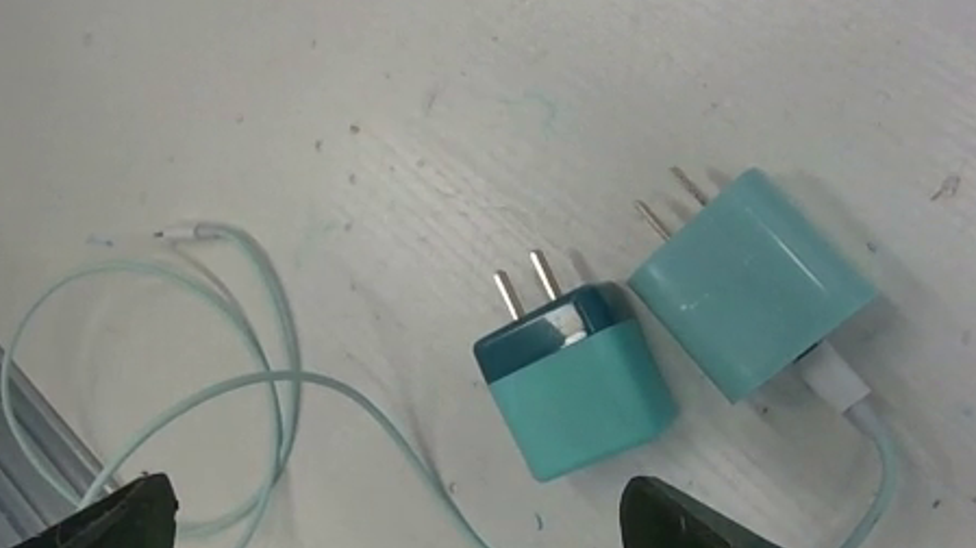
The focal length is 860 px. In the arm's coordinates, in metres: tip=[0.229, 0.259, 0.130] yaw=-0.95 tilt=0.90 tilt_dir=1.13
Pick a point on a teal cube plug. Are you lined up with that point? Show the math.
Teal cube plug: at (577, 385)
Spot straight below the gripper: (583, 423)
Gap right in the image: about -0.002 m
Gap up in the image: about 0.010 m
Image right, in the arm's axes = (cos(yaw), sin(yaw)) = (cos(-0.95), sin(-0.95)) = (0.582, -0.813)
Image up, in the arm's axes = (-sin(yaw), cos(yaw)) = (0.813, 0.582)
Move = gap right * image right + gap up * image up = -0.002 * (0.582, -0.813) + 0.010 * (0.813, 0.582) = (0.007, 0.007) m
Goal = tip + move = (0.229, 0.259) + (0.007, 0.007) = (0.236, 0.266) m
Distance to move = sqrt(0.007^2 + 0.007^2) = 0.010 m
Lined up (within 0.02 m)? 0.010 < 0.02, so yes
